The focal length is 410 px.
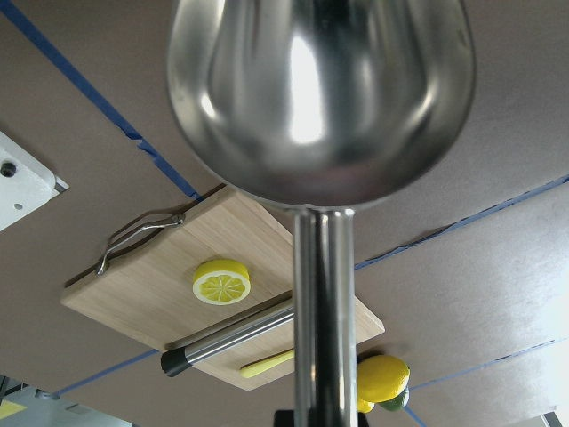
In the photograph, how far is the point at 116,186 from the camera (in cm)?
36.3

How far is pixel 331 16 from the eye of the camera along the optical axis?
5.04 inches

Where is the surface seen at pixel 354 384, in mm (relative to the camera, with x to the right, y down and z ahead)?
(17, 43, 102)

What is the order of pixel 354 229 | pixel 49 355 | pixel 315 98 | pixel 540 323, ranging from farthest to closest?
1. pixel 540 323
2. pixel 49 355
3. pixel 354 229
4. pixel 315 98

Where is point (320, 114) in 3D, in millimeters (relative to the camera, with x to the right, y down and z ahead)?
(10, -29, 122)

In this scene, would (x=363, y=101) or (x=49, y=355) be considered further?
(x=49, y=355)

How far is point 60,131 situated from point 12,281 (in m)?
0.21

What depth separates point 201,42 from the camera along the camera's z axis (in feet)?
0.41

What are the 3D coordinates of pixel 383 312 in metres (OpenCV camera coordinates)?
(0.134, 0.138, 0.563)

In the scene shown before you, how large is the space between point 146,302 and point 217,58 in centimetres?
38.4

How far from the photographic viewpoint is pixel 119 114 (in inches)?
12.47

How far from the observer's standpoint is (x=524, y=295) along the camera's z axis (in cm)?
57.6

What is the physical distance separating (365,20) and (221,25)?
44mm

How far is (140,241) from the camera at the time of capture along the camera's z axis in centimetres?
40.5

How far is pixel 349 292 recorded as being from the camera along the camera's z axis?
0.338 feet

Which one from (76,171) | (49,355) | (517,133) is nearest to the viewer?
(76,171)

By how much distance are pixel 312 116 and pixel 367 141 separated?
1.8 centimetres

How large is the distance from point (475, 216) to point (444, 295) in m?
0.15

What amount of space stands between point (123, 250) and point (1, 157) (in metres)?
0.14

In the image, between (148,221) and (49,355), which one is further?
(49,355)

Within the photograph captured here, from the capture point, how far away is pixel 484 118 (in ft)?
1.18

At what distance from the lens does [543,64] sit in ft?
1.08

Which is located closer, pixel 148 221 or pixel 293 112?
pixel 293 112
